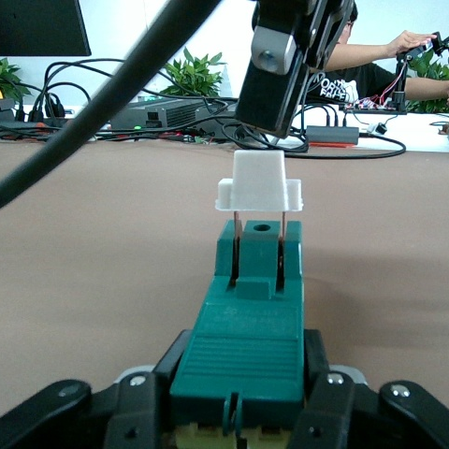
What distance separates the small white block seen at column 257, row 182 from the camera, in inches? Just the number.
6.7

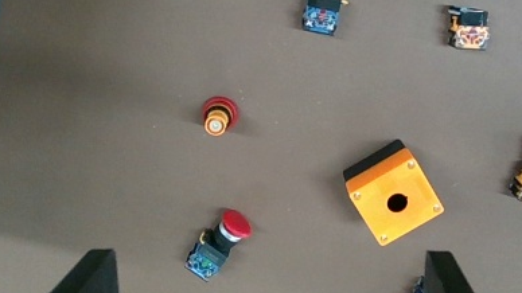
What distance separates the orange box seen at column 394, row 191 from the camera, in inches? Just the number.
21.2

